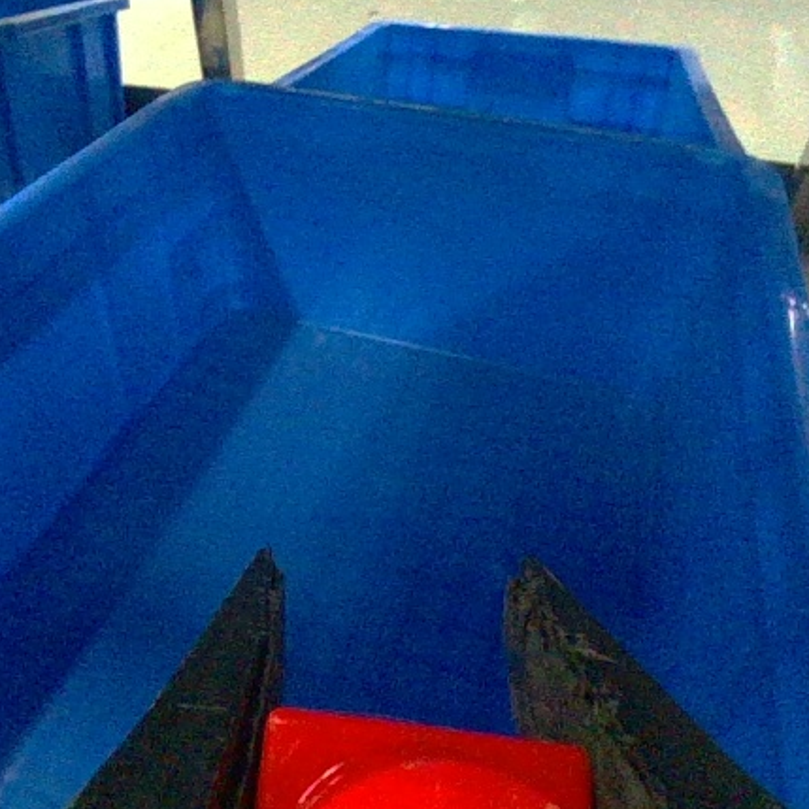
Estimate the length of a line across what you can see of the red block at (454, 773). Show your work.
Actual size ≈ 3.2 cm
Edge pixels: (261, 773), (589, 773)
Size in pixels = 589 − 261 = 328 px
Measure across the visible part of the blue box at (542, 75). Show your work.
Actual size ≈ 33.7 cm
Edge pixels: (336, 46), (717, 100)
Size in pixels = √((717 − 336)² + (100 − 46)²) = 385 px
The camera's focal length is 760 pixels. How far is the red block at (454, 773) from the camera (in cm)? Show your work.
Depth = focal length × actual size / size in pixels = 760 × 3.2 / 328 = 7.4 cm
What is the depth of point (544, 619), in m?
0.082
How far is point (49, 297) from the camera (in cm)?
34.9
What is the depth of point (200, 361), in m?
0.504
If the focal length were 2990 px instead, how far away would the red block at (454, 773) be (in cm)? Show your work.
Depth = focal length × actual size / size in pixels = 2990 × 3.2 / 328 = 29.2 cm
